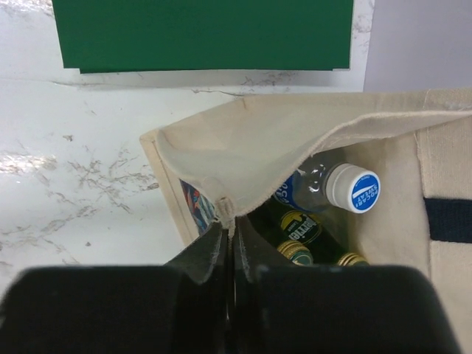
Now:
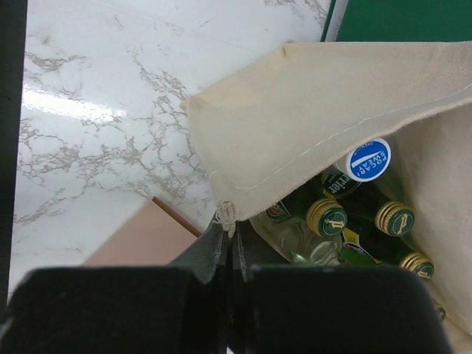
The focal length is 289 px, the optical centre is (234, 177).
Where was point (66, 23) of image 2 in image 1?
out of view
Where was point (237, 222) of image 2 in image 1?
on the gripper
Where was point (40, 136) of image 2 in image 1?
out of view
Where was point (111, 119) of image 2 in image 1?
out of view
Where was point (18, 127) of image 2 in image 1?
out of view
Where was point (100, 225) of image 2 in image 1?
out of view
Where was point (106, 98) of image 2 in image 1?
out of view
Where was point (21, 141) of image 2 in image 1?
out of view
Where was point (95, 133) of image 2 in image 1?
out of view
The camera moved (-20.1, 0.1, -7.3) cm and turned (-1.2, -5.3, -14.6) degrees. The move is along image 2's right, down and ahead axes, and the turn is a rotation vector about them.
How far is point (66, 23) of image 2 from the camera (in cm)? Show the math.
In image 1: out of view, so can't triangulate
Estimated depth ≈ 28.2 cm
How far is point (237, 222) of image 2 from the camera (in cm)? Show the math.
In image 1: it moves with the camera, so can't triangulate
Estimated depth ≈ 12.3 cm
